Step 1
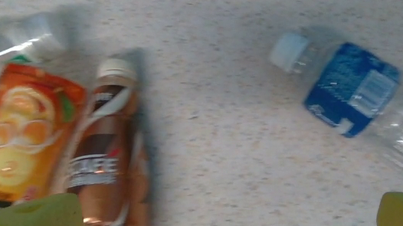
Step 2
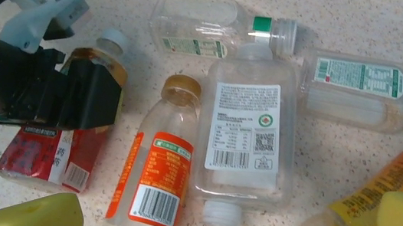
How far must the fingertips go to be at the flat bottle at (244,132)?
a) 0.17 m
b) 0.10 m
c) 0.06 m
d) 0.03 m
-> a
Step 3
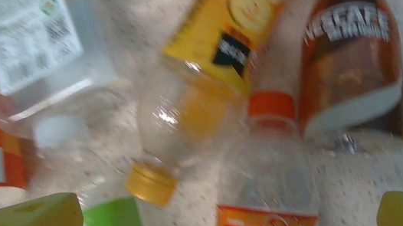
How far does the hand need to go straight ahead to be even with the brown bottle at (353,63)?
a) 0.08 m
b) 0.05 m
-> a
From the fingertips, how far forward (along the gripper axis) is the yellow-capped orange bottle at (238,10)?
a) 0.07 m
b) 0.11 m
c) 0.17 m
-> b
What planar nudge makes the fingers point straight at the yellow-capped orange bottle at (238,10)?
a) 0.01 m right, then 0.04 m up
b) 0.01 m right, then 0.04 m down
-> a
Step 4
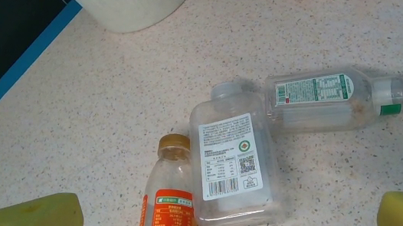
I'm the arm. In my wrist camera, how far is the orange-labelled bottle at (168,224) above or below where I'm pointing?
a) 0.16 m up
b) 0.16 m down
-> b
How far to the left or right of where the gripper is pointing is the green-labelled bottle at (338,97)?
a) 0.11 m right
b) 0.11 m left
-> a
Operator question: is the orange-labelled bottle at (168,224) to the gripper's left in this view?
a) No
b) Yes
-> b
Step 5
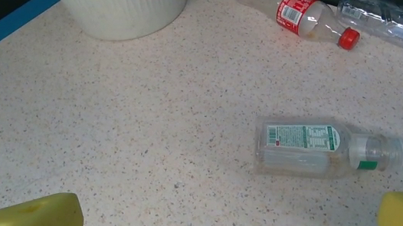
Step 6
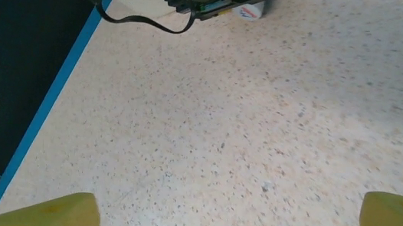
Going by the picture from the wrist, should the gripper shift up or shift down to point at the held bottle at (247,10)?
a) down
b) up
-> b
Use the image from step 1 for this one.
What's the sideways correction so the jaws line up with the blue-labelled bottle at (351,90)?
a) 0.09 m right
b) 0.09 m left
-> a
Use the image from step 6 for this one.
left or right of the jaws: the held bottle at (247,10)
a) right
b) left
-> a
